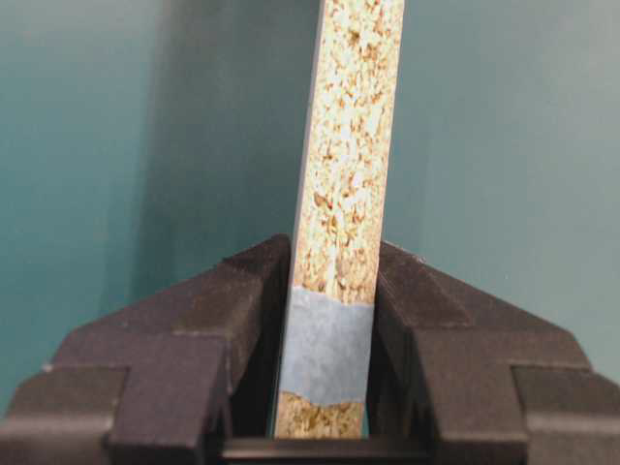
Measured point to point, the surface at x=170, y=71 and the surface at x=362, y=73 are eight centimetres apart.
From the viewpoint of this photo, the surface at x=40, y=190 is sixteen centimetres away.
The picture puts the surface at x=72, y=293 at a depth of sixteen centimetres.
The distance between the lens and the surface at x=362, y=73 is eleven centimetres.
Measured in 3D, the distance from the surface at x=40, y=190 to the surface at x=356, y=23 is ten centimetres.
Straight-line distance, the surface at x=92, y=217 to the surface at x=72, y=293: two centimetres.
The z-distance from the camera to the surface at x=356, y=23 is eleven centimetres.
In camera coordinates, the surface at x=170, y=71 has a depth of seventeen centimetres.
